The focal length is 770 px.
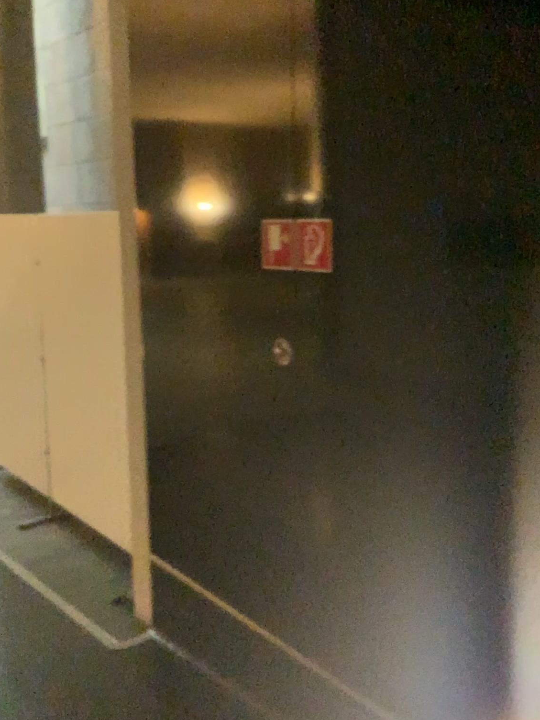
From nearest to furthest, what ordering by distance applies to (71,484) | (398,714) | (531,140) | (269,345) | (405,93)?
(531,140)
(405,93)
(398,714)
(269,345)
(71,484)

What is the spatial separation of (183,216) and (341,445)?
1102mm

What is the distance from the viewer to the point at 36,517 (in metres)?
4.89

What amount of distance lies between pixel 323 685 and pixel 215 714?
1.39 ft

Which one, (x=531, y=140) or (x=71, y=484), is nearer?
(x=531, y=140)

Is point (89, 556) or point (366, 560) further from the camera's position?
point (89, 556)

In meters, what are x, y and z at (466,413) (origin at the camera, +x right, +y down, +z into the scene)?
(0.47, 0.13, 1.89)

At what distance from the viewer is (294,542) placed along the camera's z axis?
2.51 meters

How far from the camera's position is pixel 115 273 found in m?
4.13

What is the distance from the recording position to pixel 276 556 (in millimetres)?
2634

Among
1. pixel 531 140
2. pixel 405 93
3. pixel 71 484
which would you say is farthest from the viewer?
pixel 71 484

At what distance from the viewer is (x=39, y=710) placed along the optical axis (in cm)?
275

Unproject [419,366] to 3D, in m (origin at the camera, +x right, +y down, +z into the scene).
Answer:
(0.38, 0.02, 1.99)

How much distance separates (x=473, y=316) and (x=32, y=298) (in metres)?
3.50

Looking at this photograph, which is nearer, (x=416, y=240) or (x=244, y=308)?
(x=416, y=240)

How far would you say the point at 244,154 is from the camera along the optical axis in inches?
95.5

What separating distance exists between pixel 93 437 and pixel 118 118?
6.75 ft

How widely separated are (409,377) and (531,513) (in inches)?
17.8

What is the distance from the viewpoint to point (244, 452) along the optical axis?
2665 mm

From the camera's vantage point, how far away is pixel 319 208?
2.23 metres

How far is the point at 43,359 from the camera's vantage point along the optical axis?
15.8 ft

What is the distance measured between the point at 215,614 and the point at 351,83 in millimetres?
2068

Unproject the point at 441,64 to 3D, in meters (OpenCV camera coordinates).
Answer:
(0.40, -0.69, 1.78)
